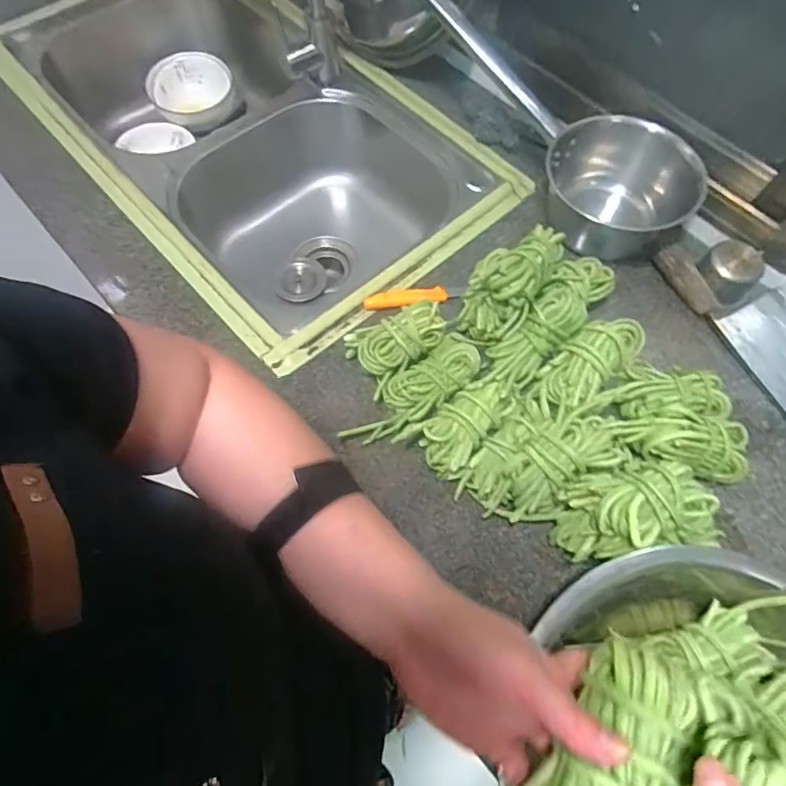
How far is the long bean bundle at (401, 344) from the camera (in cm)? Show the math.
Edges: (348, 358), (441, 316)
Real size: about 11.0 cm
Apparent size = sqrt((441 - 348)^2 + (358 - 316)^2) = 102 px
Focal length: about 510 px
Distance = focal length * real size / apparent size = 510 * 11.0 / 102 = 55.0 cm
